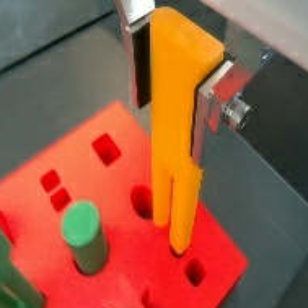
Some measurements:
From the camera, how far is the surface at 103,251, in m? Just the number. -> 0.237
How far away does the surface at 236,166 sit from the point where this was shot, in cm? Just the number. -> 36.4
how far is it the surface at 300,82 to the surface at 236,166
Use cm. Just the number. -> 11.5
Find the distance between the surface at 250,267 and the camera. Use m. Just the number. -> 0.294
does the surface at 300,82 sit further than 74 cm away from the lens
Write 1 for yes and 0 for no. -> 0
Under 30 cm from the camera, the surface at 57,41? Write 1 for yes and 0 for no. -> 0
